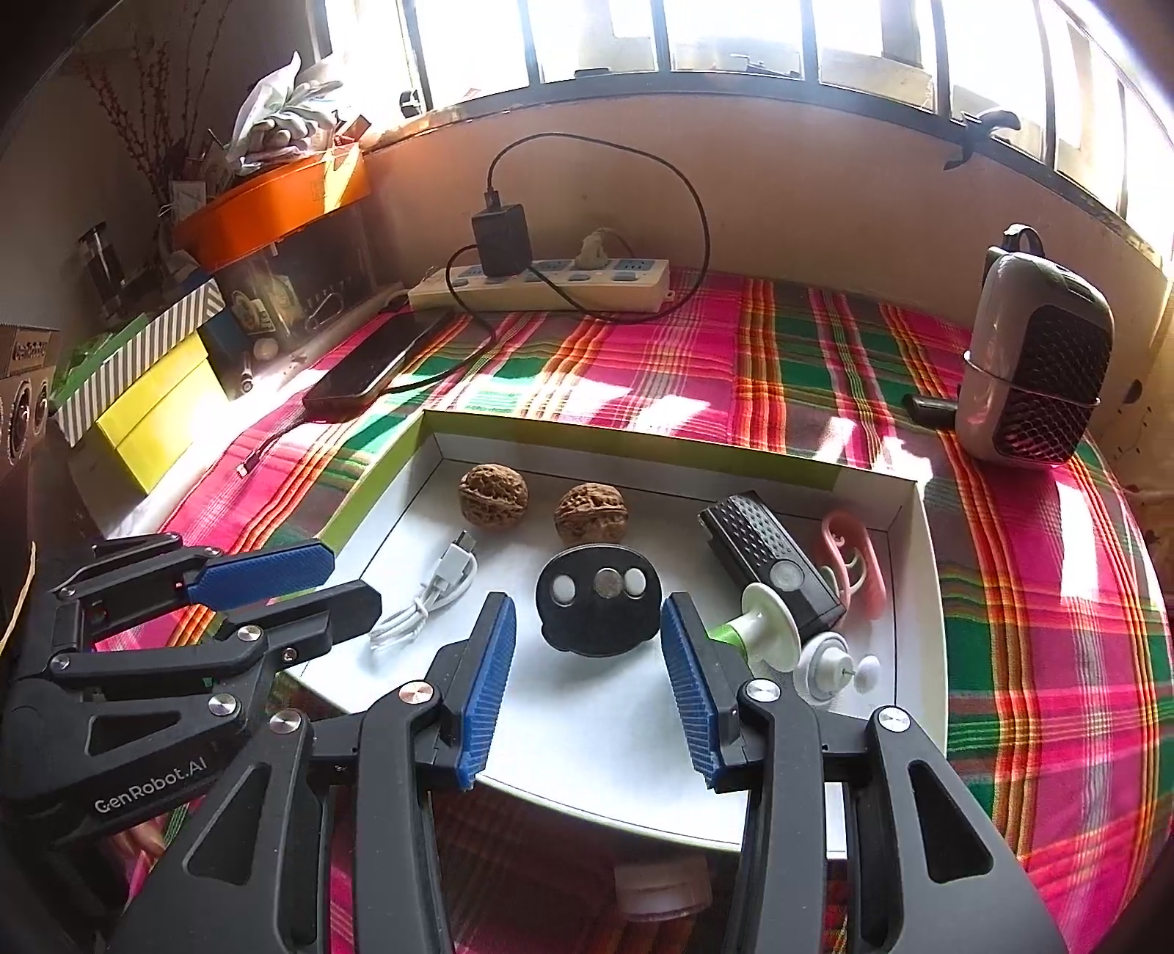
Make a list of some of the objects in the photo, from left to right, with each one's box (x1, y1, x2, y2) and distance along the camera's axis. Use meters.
white shallow box: [292, 411, 947, 851]; 0.138 m
black smartphone: [302, 309, 452, 423]; 0.301 m
white charging cable: [369, 531, 478, 649]; 0.179 m
white power strip: [409, 258, 670, 313]; 0.343 m
walnut: [459, 464, 529, 530]; 0.191 m
black power adapter: [471, 190, 533, 278]; 0.368 m
black oval device: [536, 544, 662, 658]; 0.148 m
walnut: [554, 483, 628, 546]; 0.178 m
black textured case: [699, 491, 845, 642]; 0.161 m
white plastic suction cup: [729, 583, 801, 672]; 0.134 m
white plastic suction cup: [795, 632, 853, 706]; 0.126 m

